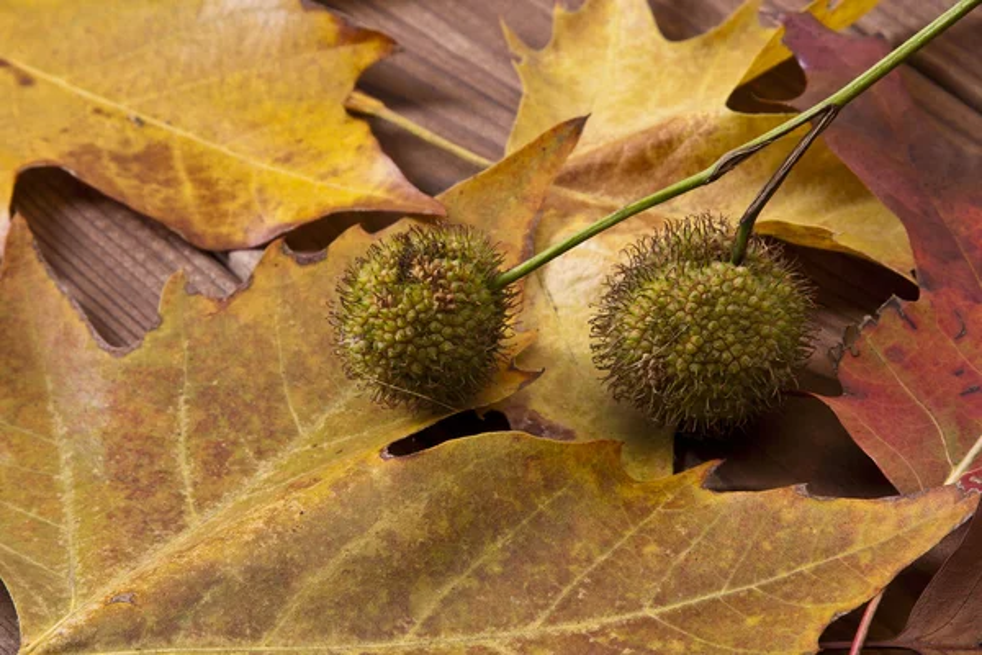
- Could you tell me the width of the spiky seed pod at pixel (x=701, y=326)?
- 2.8 centimeters
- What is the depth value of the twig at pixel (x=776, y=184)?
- 22.5 centimeters
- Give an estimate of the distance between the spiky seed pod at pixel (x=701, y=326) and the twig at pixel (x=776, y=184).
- 2.0 centimeters
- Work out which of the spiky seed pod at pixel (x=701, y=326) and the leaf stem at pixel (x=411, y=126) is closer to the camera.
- the spiky seed pod
